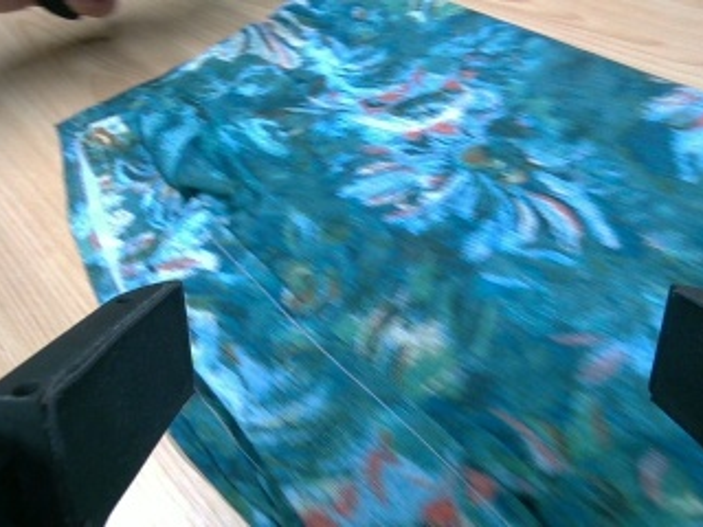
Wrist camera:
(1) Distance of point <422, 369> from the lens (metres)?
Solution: The camera is 0.138 m from point <422, 369>.
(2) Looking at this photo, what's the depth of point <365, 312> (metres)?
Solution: Roughly 0.151 m.
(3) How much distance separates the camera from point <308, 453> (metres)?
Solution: Depth: 0.128 m.
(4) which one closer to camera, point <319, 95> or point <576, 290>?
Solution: Point <576, 290> is nearer the lens.
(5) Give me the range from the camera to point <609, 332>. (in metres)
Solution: 0.147 m or so.
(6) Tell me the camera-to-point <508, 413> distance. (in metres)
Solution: It's roughly 0.129 m from the lens.
